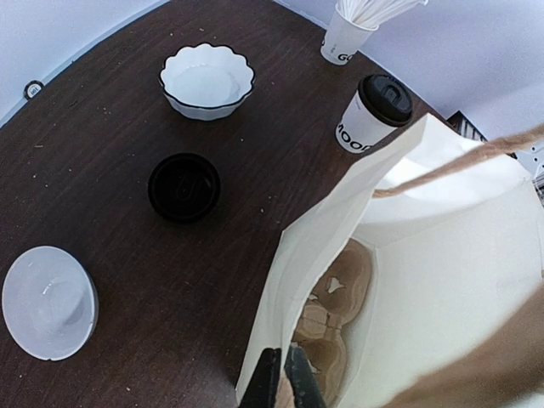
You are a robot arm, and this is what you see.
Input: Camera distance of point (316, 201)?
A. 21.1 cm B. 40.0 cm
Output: B. 40.0 cm
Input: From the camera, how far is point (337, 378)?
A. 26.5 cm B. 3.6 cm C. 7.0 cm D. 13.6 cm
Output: A. 26.5 cm
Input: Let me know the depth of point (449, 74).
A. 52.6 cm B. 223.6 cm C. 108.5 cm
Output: A. 52.6 cm
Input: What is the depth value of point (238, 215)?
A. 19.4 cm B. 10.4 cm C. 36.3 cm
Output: C. 36.3 cm
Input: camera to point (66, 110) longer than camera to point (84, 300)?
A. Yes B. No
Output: A. Yes
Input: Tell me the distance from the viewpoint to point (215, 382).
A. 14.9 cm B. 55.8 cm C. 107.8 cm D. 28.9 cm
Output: D. 28.9 cm
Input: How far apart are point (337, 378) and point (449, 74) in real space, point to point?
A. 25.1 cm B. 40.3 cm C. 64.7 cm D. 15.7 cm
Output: C. 64.7 cm
